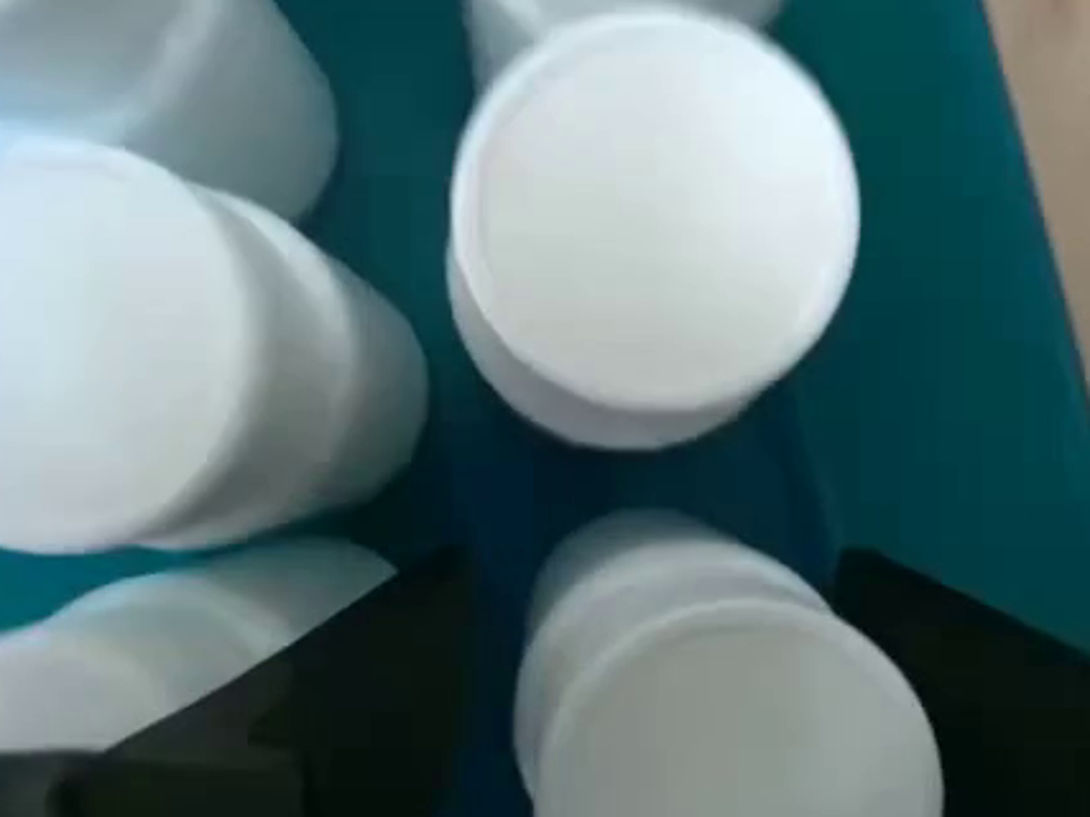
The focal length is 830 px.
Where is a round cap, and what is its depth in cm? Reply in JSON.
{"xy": [657, 185], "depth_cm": 7.1}
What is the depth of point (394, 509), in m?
0.14
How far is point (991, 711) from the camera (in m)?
0.07
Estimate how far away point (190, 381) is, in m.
0.07
